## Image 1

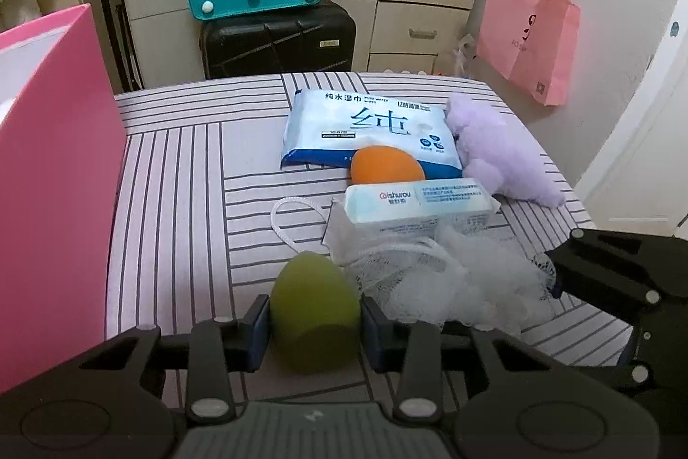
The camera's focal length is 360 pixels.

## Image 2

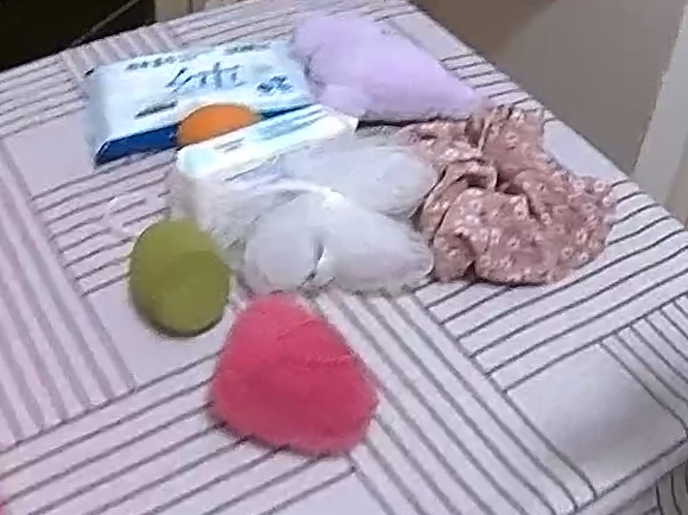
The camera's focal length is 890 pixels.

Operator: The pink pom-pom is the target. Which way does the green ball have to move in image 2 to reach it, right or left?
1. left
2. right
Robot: 2
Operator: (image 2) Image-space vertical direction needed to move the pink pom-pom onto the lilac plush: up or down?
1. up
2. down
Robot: 1
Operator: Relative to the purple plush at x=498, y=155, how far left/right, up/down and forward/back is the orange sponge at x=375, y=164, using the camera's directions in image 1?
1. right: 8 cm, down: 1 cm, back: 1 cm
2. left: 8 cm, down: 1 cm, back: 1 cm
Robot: 2
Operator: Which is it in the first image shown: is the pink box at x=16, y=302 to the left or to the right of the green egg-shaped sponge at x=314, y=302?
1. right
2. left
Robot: 2
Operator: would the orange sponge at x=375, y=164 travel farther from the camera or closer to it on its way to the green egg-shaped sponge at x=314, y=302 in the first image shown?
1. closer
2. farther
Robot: 1
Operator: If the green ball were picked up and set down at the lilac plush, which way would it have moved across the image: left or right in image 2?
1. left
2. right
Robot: 2
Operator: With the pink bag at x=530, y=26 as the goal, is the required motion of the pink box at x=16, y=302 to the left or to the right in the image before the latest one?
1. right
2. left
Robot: 1
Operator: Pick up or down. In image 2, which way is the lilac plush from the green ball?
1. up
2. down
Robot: 1
